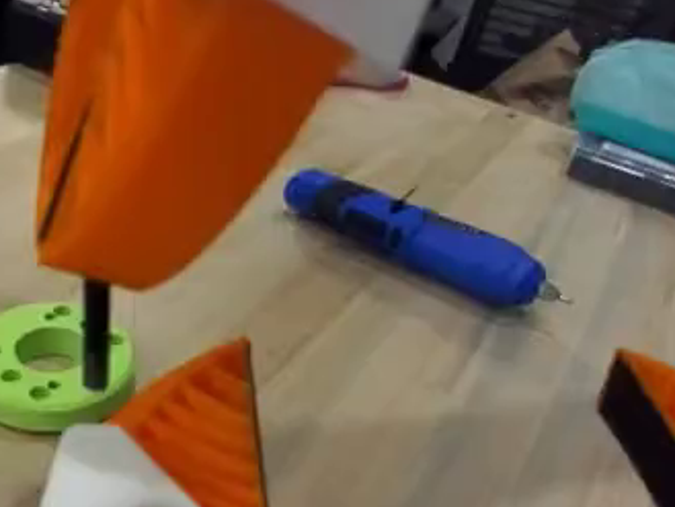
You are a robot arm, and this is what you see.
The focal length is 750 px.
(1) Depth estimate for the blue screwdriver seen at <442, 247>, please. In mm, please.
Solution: Approx. 530 mm.
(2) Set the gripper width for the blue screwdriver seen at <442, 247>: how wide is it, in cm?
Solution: Approx. 4.1 cm.
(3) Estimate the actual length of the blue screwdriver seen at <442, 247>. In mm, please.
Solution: Approx. 225 mm.
